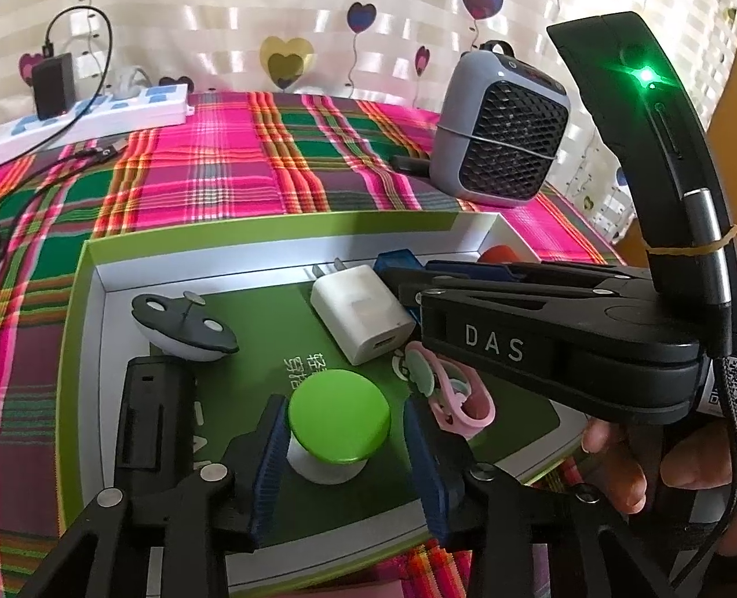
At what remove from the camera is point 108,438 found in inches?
4.04

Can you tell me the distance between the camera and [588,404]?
6.5 centimetres

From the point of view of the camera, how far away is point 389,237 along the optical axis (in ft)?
0.652

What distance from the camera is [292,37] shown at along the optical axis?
13.53 inches

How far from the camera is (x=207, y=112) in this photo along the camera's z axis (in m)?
0.317

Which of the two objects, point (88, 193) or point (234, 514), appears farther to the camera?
point (88, 193)

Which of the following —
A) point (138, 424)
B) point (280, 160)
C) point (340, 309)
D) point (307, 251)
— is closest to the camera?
point (138, 424)

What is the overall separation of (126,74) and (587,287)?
433mm

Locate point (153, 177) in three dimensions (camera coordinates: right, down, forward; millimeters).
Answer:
(-155, -91, 216)

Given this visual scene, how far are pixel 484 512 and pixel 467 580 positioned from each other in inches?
2.96

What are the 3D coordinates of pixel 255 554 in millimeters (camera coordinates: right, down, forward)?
(-37, 87, 94)

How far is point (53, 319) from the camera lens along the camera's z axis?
125 millimetres

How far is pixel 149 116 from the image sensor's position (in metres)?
0.264

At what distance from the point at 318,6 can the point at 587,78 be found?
407 mm

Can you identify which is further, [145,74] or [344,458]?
[145,74]

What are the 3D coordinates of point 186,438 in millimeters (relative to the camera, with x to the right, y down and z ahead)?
(-61, 47, 103)

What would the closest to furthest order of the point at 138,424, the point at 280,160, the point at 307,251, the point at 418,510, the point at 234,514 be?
the point at 234,514
the point at 138,424
the point at 418,510
the point at 307,251
the point at 280,160

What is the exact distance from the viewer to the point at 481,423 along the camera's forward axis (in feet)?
0.433

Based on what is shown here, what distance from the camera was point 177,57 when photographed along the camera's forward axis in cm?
30.6

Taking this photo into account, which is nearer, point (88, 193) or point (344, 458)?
point (344, 458)

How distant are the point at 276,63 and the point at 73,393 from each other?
430 millimetres

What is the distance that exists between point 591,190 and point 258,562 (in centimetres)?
97.6

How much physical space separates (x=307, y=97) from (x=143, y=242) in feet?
1.157
